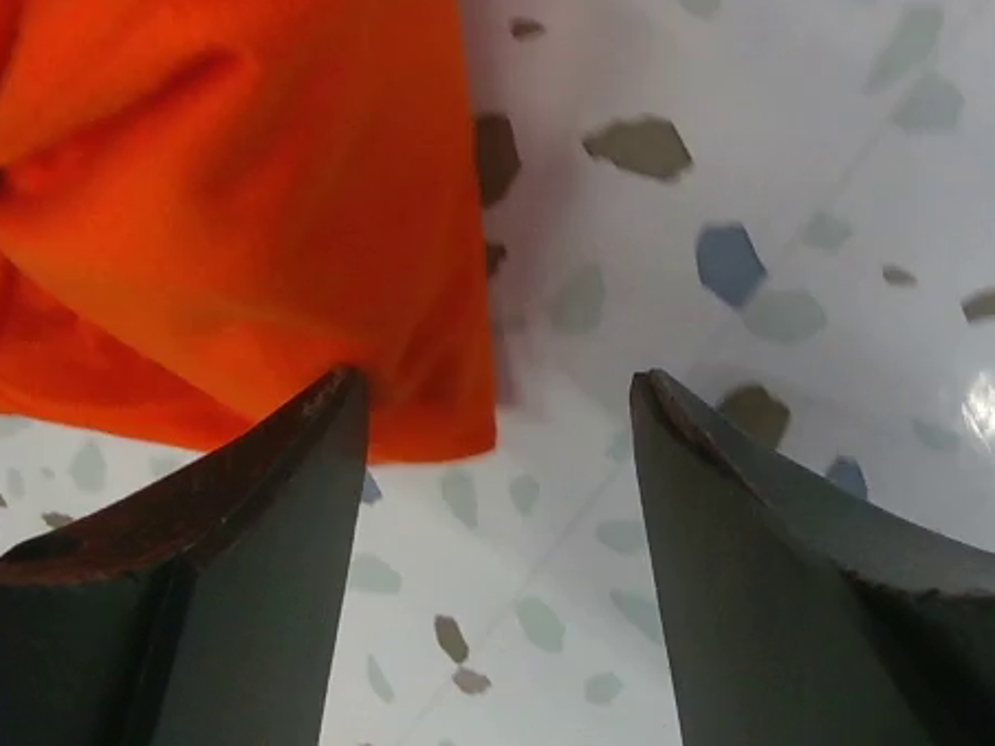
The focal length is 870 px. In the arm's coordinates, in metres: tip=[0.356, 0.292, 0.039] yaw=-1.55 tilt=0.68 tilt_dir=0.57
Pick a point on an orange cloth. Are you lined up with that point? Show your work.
Orange cloth: pixel (122, 40)
Spot straight below the gripper: (550, 335)
Offset right in the picture ~ -0.031 m
Offset up in the picture ~ 0.060 m
Picture right, in the arm's axes = (cos(yaw), sin(yaw)) = (cos(-1.55), sin(-1.55)) = (0.021, -1.000)
Picture up, in the arm's axes = (-sin(yaw), cos(yaw)) = (1.000, 0.021)
Move = offset right * picture right + offset up * picture up = -0.031 * (0.021, -1.000) + 0.060 * (1.000, 0.021) = (0.059, 0.032) m
New position = tip + move = (0.356, 0.292) + (0.059, 0.032) = (0.415, 0.324) m
Distance to move = sqrt(0.059**2 + 0.032**2) = 0.067 m
Lined up (within 0.02 m)? 0.067 >= 0.02, so no
